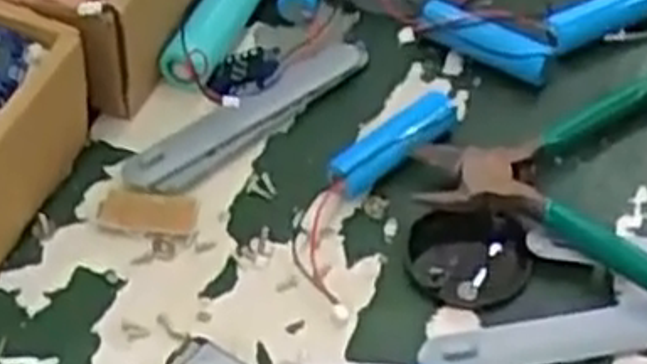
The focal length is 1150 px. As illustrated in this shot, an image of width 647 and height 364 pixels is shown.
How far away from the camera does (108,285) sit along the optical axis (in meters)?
0.351

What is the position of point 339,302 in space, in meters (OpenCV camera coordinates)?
(0.005, 0.036, 0.344)

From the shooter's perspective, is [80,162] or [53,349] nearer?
[53,349]

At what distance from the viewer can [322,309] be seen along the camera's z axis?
0.341 m

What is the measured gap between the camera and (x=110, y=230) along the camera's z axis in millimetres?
362

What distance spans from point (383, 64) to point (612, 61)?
8.1cm

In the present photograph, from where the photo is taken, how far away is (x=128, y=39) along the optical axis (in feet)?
1.219

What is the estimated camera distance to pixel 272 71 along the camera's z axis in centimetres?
39.7

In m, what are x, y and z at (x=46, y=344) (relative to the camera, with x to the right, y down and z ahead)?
(-0.082, 0.048, 0.337)

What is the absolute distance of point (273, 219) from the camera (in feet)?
1.216

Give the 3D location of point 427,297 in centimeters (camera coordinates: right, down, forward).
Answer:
(3.1, 3.4, 34.4)

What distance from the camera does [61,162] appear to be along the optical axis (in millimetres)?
375

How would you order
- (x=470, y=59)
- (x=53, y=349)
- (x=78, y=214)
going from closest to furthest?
(x=53, y=349)
(x=78, y=214)
(x=470, y=59)

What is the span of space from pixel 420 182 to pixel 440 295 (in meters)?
0.045

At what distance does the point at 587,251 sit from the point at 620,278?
0.012 metres

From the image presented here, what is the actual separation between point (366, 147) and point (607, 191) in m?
0.079

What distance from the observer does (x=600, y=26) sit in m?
0.412

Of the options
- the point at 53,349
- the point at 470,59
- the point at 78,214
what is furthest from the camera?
the point at 470,59

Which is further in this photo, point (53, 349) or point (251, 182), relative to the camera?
point (251, 182)

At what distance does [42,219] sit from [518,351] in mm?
153

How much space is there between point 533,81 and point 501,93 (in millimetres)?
12

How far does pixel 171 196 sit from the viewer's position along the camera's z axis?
368 mm
